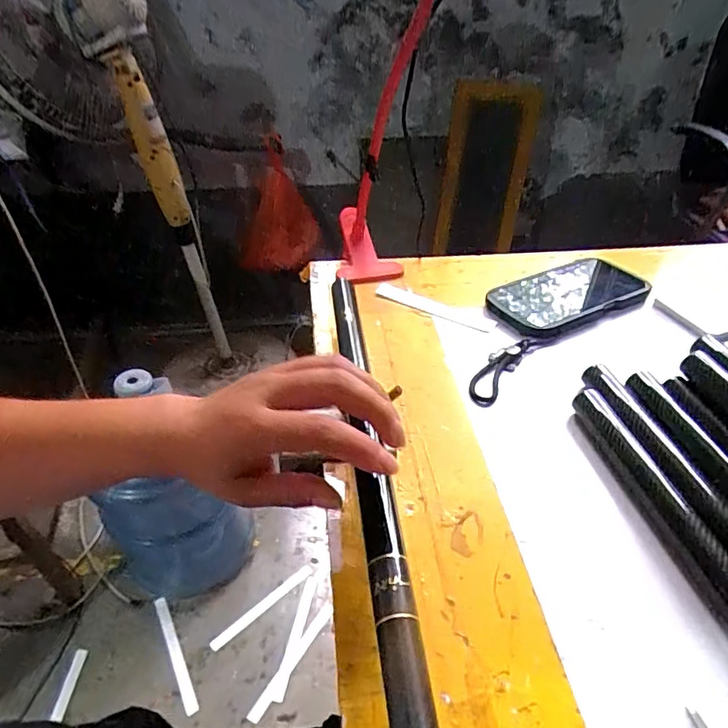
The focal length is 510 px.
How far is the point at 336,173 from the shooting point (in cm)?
142.9

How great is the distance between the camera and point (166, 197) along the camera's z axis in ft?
3.86

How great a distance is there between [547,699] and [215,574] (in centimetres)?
90.5

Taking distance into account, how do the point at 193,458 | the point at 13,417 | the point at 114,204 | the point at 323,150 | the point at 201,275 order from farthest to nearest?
the point at 323,150, the point at 201,275, the point at 114,204, the point at 13,417, the point at 193,458

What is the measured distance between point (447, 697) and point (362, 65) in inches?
56.02

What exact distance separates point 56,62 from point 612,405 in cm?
119.1

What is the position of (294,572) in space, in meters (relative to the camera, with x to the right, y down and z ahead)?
(-0.143, 0.425, 1.048)

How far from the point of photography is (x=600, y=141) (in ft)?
4.81

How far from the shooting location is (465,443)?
0.37 m

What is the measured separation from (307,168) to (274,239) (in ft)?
0.77

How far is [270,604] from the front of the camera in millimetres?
1005

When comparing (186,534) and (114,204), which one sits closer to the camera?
(186,534)

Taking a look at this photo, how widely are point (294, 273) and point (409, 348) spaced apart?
1.12 m

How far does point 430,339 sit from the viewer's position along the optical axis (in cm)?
46.7

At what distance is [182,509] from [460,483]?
65.8cm

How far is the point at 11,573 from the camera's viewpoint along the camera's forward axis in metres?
1.00

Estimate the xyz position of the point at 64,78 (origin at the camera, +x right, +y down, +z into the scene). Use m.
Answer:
(-0.598, -0.570, 1.023)

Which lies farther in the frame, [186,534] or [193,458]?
[186,534]

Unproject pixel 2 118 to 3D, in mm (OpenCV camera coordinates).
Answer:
(-688, -467, 975)

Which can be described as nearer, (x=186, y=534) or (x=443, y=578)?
(x=443, y=578)

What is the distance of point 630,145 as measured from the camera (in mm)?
1509

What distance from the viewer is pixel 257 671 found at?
0.91 m

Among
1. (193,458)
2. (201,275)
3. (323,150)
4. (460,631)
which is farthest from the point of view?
(323,150)
